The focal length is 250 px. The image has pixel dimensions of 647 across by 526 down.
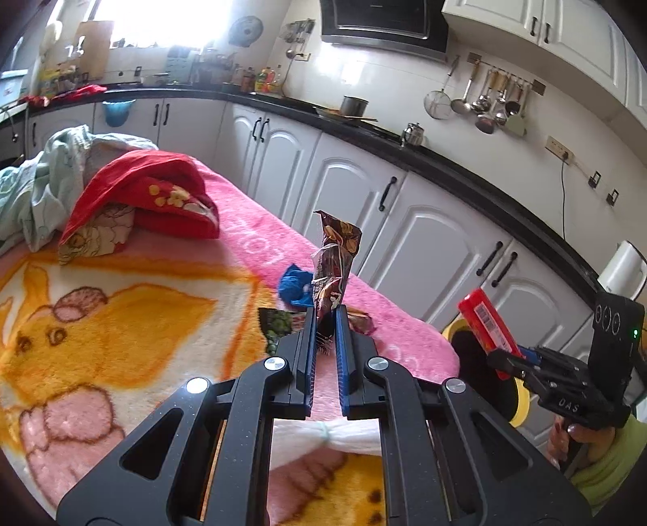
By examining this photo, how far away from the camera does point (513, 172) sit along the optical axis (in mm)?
903

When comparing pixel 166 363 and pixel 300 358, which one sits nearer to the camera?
pixel 300 358

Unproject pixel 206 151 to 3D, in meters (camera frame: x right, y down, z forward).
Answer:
(-0.766, -0.694, 1.399)

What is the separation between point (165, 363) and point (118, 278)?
0.136 m

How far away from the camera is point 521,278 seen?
0.571m

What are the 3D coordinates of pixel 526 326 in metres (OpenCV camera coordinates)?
(0.650, 0.220, 0.577)

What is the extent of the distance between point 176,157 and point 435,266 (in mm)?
769

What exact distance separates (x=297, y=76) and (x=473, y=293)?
2.019 m

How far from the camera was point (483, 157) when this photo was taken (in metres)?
0.990

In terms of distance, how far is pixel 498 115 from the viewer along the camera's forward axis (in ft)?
2.701

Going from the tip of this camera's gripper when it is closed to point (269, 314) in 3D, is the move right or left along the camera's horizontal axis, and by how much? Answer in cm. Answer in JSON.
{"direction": "left", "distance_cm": 5.7}

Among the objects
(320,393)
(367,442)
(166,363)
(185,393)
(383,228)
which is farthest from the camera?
(383,228)

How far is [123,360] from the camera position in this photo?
0.541 feet

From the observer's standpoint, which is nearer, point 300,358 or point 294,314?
point 300,358

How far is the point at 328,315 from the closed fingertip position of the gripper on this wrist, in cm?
1.3

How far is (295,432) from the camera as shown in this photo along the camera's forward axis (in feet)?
0.505

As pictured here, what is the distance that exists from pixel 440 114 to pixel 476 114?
197 millimetres

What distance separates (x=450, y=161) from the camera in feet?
3.633

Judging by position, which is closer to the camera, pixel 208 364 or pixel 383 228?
pixel 208 364

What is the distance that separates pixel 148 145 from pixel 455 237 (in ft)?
2.813

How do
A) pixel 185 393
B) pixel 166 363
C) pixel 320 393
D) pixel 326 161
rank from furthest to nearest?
1. pixel 326 161
2. pixel 320 393
3. pixel 166 363
4. pixel 185 393

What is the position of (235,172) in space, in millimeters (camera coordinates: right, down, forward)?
(-530, -510, 1379)

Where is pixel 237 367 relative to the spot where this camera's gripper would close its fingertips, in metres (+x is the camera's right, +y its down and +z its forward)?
(-0.084, 0.073, 0.085)

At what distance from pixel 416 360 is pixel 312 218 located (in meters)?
0.846

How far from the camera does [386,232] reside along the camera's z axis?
855mm

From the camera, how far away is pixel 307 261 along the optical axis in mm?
400

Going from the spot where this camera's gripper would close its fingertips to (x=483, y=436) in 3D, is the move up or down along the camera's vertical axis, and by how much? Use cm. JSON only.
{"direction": "down", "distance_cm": 1.8}
